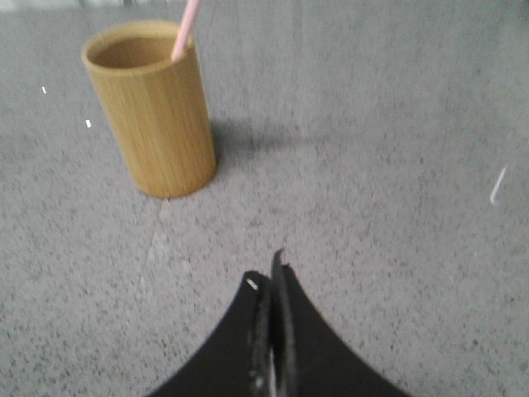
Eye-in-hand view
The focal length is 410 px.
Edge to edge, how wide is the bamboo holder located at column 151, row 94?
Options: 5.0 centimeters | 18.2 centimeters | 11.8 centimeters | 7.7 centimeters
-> 7.7 centimeters
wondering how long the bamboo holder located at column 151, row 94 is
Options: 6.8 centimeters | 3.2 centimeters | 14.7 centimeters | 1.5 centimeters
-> 14.7 centimeters
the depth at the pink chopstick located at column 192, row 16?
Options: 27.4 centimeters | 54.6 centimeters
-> 27.4 centimeters
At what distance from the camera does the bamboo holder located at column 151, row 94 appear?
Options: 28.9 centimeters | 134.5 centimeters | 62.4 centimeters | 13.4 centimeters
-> 28.9 centimeters
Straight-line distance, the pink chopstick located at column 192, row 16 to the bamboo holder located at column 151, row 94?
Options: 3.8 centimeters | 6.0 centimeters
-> 6.0 centimeters
